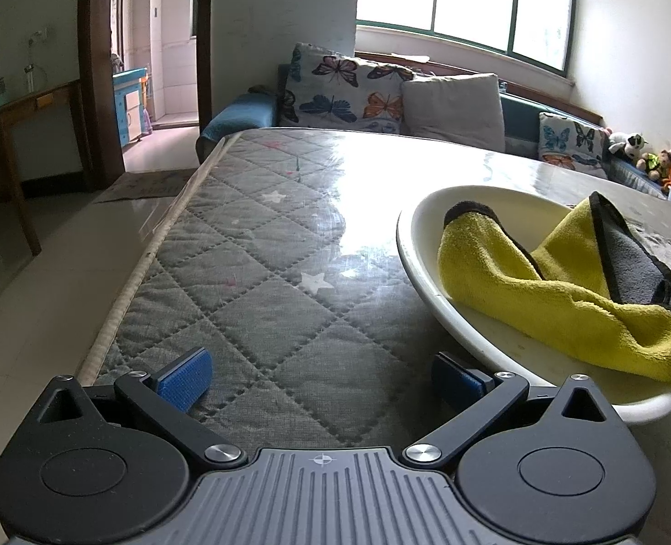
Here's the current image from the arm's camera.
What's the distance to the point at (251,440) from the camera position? Maybe 0.4 feet.
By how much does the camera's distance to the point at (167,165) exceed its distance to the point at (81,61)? Around 2.7 feet deeper.
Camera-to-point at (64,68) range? Around 4.3 feet.
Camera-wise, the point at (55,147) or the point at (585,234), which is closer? The point at (585,234) is the nearer one.
